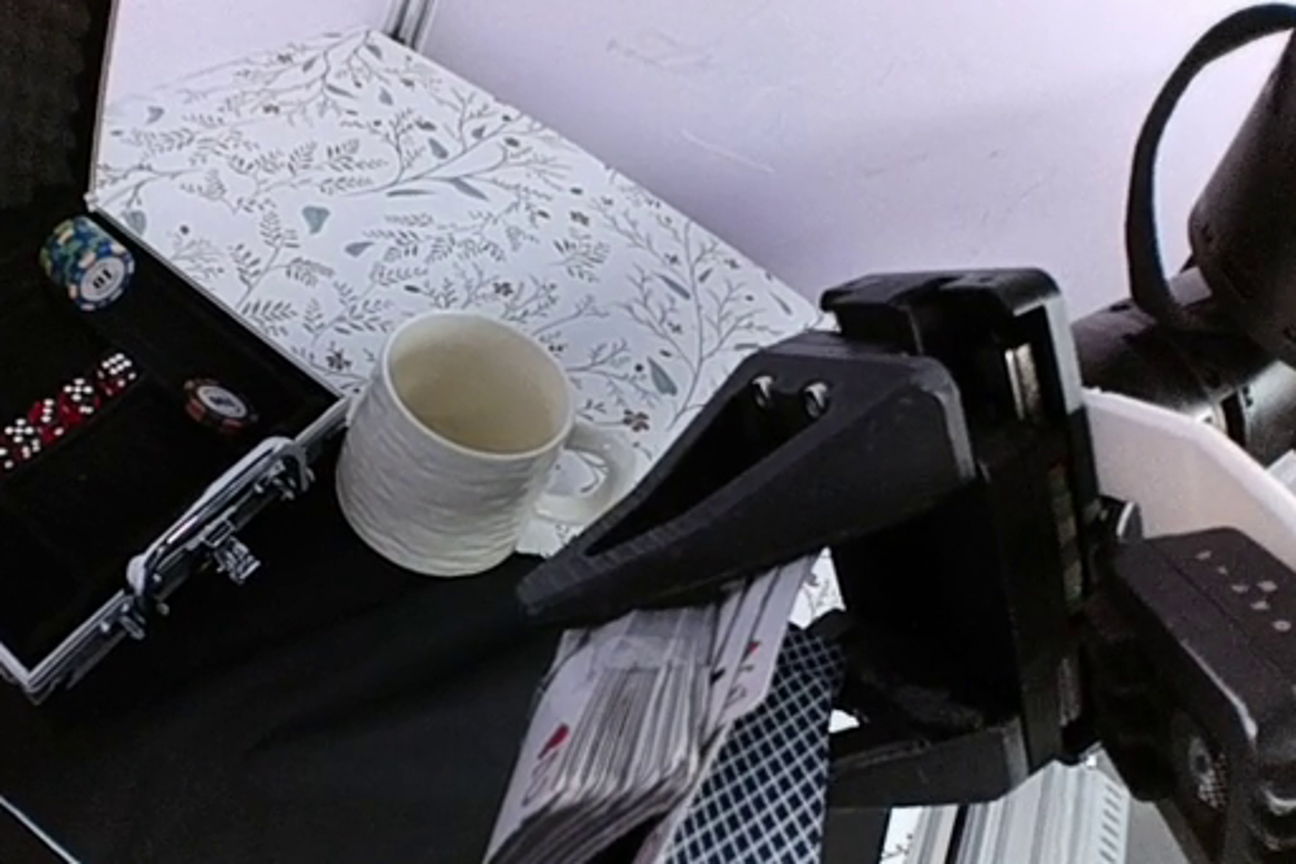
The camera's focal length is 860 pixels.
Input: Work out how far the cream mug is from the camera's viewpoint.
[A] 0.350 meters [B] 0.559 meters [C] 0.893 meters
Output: A
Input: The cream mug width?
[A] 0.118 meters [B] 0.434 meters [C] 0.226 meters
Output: A
